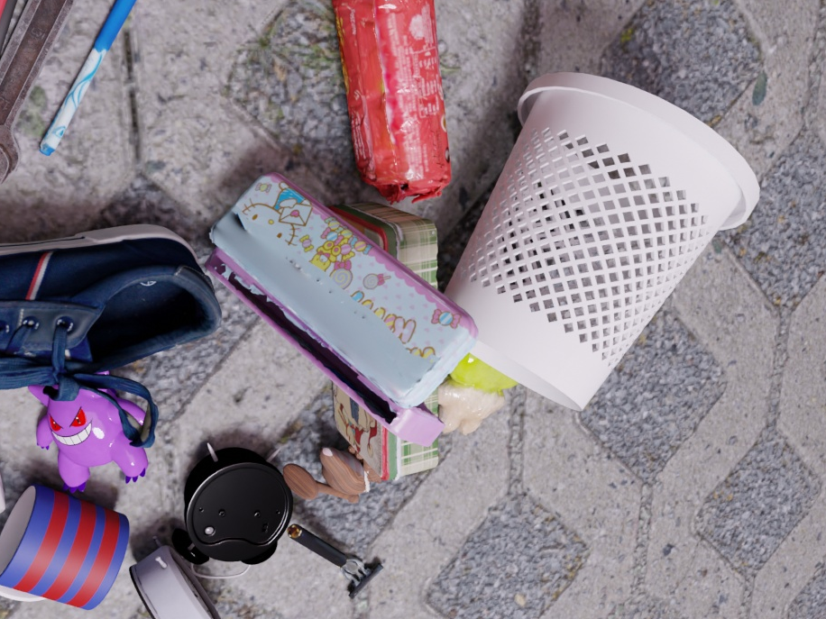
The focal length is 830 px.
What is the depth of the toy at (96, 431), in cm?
62.1
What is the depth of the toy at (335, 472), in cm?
70.3
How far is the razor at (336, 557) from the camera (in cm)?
73.5
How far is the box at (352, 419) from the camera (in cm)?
65.8
